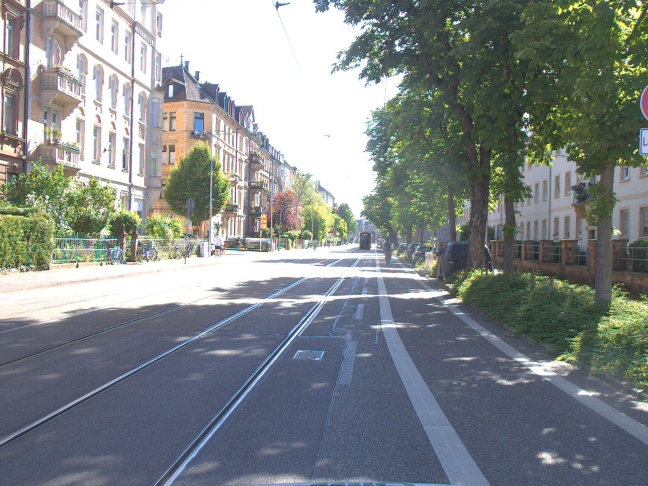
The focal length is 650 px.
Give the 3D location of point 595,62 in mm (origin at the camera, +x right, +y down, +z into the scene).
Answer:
(3893, -2468, 9335)

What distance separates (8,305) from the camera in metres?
13.3

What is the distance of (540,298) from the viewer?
1204cm

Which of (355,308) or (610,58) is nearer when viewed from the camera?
(610,58)

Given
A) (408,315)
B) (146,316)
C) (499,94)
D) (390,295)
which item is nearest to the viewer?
(146,316)

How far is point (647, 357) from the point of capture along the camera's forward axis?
24.1 feet

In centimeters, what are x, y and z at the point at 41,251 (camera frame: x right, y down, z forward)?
(-1044, 30, 2423)

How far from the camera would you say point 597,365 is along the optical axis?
8088 mm

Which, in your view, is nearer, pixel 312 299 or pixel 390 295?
pixel 312 299

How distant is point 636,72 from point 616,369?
4649mm

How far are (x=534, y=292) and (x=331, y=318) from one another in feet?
13.1

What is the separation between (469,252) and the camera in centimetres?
2289

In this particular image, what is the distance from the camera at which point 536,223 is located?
2210 inches

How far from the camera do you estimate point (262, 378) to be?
707 cm

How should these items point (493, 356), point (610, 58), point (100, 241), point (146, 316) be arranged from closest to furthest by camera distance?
point (493, 356) < point (610, 58) < point (146, 316) < point (100, 241)

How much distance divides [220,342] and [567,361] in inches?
188

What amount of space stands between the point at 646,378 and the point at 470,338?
3574 mm

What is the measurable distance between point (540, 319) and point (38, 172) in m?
24.5

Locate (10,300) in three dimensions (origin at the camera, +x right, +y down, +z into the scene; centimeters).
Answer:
(-684, 120, 1434)

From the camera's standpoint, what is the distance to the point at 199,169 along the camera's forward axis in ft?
187

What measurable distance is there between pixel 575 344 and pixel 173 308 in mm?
7782

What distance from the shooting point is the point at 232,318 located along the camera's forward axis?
39.5 ft

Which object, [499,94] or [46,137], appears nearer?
[499,94]
